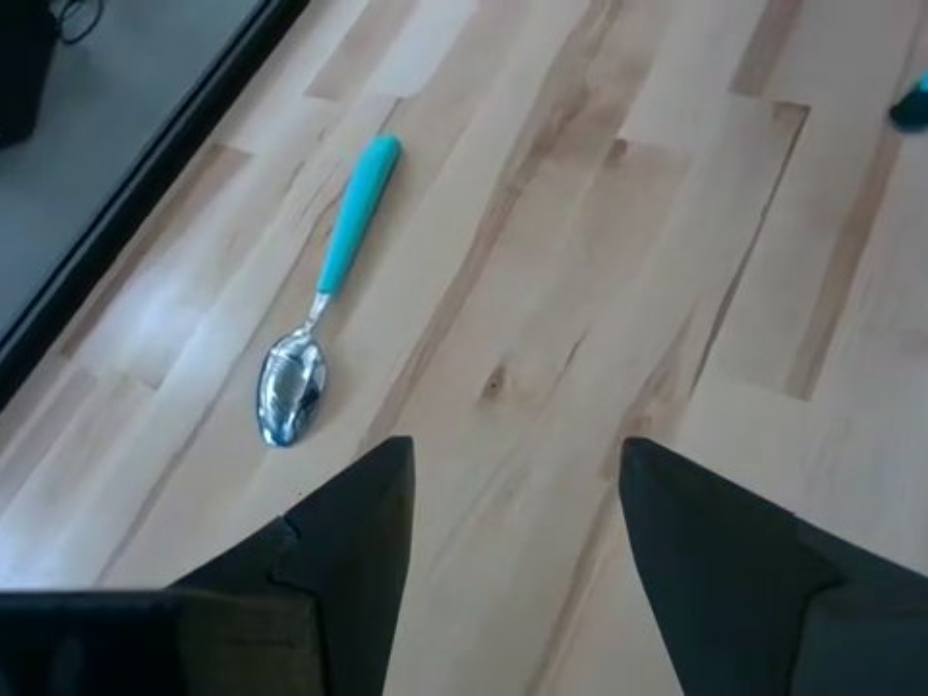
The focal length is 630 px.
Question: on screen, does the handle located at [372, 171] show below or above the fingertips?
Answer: Above.

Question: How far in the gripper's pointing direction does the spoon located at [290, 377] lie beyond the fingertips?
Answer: Roughly 19.9 centimeters.

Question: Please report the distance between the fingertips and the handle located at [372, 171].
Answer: Roughly 28.7 centimeters.

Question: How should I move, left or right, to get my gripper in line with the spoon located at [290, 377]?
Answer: Left.

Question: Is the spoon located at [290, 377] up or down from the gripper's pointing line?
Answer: Down.

